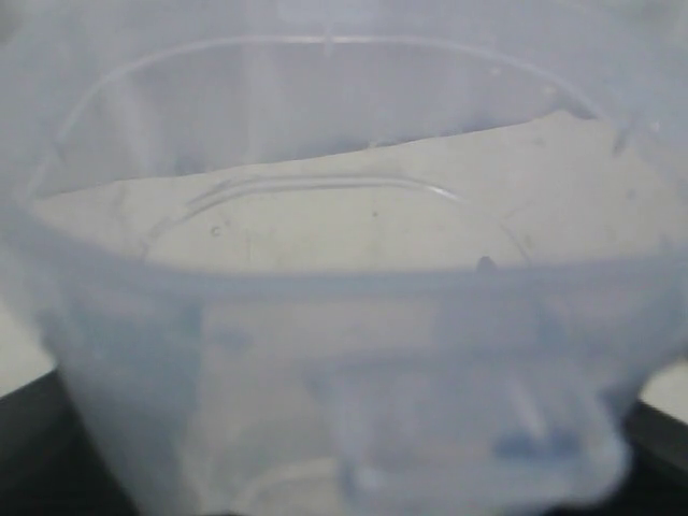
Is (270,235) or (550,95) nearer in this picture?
(270,235)

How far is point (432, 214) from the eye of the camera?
41.0cm

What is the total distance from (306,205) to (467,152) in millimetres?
188

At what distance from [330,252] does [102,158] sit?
20.0cm

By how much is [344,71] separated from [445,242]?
188 mm

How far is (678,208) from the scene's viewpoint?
17.38 inches

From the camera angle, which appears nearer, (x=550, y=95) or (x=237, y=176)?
(x=237, y=176)

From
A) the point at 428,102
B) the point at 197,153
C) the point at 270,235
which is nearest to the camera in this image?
the point at 270,235

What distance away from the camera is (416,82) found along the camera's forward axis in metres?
0.503

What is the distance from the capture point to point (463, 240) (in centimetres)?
38.2

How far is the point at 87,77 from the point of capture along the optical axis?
38.3 centimetres

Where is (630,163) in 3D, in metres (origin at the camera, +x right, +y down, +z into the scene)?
(0.276, -0.067, 0.510)

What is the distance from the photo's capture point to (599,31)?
57.1 centimetres

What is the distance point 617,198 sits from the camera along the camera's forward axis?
1.476 ft

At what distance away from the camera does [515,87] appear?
562mm

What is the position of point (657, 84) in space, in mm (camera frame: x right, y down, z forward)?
(383, -182, 650)

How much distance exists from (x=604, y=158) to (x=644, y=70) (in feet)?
0.625

